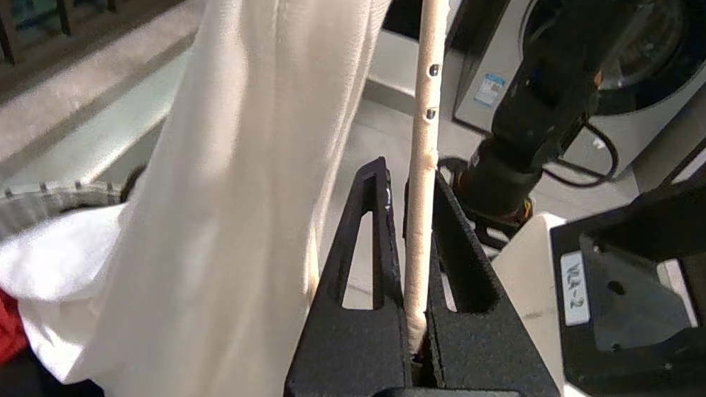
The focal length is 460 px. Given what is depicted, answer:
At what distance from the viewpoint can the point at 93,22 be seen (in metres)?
0.898

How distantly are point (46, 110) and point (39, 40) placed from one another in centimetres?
12.3

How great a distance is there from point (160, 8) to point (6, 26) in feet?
1.339

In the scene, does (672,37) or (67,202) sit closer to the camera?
(67,202)

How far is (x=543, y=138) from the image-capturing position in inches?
18.21

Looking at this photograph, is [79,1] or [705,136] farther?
[705,136]

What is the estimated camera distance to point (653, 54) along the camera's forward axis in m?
1.464

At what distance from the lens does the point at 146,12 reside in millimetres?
1036

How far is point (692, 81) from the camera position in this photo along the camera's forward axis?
1.453 meters

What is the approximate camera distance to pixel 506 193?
52.9 cm

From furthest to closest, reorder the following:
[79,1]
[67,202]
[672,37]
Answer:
1. [672,37]
2. [79,1]
3. [67,202]

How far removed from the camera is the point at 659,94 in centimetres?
152.8

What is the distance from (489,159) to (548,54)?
0.441ft

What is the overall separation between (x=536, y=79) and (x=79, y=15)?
831 mm

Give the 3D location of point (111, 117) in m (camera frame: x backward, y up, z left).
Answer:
(-0.901, 0.159, 0.471)

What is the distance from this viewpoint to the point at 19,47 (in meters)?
0.753

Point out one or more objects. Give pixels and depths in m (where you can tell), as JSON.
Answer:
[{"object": "washing machine", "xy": [667, 58], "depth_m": 1.453}, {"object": "garment", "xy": [241, 179]}, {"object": "laundry basket", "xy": [8, 207], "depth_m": 0.587}]

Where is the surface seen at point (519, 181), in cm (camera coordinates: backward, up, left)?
(-52.0, 2.0, -18.7)
